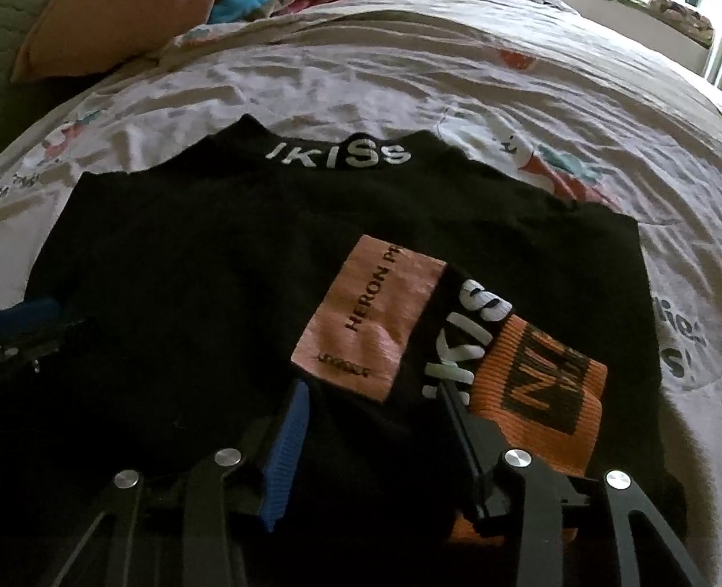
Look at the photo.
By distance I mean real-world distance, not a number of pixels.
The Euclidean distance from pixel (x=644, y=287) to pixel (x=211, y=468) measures eight inches.
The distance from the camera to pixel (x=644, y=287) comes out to six inches.
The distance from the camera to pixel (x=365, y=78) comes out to twelve inches.
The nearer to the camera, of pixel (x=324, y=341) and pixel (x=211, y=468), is pixel (x=211, y=468).
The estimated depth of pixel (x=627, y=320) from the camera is five inches.
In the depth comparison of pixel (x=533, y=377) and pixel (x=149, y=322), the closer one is pixel (x=533, y=377).
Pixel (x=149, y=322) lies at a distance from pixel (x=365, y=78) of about twelve inches.
